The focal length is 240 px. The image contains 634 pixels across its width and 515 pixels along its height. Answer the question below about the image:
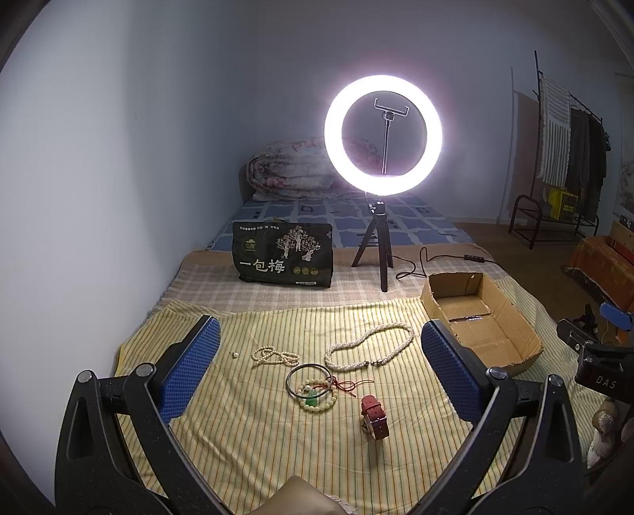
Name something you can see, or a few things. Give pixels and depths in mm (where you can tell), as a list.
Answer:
- red-strapped watch [375,416]: 231 mm
- green pendant [312,399]: 303 mm
- small bead strand [274,355]
- box [527,333]
- long pearl necklace [369,347]
- metal bangle [308,379]

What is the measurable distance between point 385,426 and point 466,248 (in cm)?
68.6

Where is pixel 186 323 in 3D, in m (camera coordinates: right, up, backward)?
(-0.267, -0.148, -0.427)

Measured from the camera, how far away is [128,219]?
387mm

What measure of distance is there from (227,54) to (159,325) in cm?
113.4

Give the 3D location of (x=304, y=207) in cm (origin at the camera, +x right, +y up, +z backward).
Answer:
(-6.1, 19.9, -113.8)

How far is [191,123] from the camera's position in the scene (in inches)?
24.45

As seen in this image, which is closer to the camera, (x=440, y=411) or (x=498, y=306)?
(x=440, y=411)

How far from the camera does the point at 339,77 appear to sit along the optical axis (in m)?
1.314

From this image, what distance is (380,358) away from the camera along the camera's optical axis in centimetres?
36.6

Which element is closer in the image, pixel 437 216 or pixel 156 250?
pixel 156 250

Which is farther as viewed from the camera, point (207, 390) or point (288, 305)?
point (288, 305)

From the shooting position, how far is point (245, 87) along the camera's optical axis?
113.0cm

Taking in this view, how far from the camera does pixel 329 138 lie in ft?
1.414

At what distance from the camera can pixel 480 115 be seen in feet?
4.688

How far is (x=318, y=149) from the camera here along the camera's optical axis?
1.149 meters

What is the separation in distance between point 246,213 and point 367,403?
100.9cm

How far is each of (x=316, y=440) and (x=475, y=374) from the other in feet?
0.919
